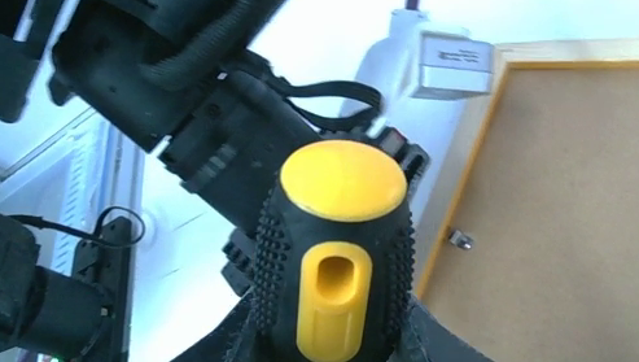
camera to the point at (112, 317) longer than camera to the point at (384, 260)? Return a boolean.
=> True
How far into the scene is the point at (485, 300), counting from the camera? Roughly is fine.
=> 11 inches
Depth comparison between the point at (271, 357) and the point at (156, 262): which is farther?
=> The point at (156, 262)
